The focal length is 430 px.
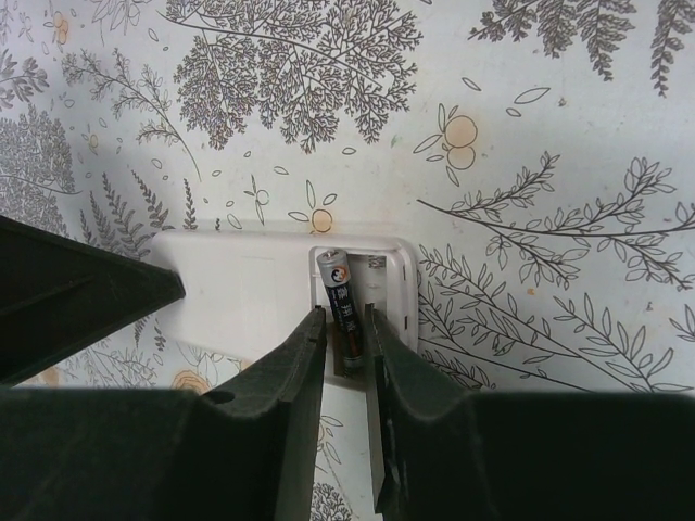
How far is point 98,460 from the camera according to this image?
1.22 inches

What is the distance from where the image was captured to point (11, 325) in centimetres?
14.4

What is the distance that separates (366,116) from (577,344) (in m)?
0.10

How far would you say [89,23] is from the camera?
22.6 centimetres

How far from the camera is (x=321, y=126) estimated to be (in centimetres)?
15.8

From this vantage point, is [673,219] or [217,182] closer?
[673,219]

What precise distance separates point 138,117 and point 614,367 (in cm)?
23.1

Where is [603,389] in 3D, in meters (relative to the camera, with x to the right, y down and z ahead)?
(0.074, 0.036, 0.123)

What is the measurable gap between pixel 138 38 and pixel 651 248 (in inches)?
9.10

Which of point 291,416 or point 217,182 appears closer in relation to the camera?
point 291,416

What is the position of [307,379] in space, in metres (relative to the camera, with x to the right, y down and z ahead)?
(-0.010, 0.027, 0.102)

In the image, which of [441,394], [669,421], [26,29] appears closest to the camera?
[669,421]

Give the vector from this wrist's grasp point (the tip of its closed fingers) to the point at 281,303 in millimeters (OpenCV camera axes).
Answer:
(-23, -5, 11)

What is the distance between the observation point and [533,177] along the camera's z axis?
0.404ft

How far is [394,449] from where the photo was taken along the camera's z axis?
0.08 metres

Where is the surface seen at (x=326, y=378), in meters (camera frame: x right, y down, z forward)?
(-0.008, 0.042, 0.160)

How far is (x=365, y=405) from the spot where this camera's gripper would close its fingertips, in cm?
4.2

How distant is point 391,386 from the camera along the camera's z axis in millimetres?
84

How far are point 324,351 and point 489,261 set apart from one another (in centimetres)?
6.1

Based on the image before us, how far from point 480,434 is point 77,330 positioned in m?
0.16

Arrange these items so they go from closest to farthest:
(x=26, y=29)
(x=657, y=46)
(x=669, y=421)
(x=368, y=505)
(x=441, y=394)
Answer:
(x=669, y=421) < (x=441, y=394) < (x=657, y=46) < (x=368, y=505) < (x=26, y=29)

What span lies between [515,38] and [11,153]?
0.34m

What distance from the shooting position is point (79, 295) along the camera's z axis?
0.16 meters

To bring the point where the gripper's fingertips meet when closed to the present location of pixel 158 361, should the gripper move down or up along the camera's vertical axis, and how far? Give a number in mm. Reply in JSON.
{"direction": "down", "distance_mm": 36}

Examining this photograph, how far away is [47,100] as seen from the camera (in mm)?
262

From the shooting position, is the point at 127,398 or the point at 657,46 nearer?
the point at 127,398

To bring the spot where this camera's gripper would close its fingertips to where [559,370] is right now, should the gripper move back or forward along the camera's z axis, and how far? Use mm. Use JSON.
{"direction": "back", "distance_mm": 21}
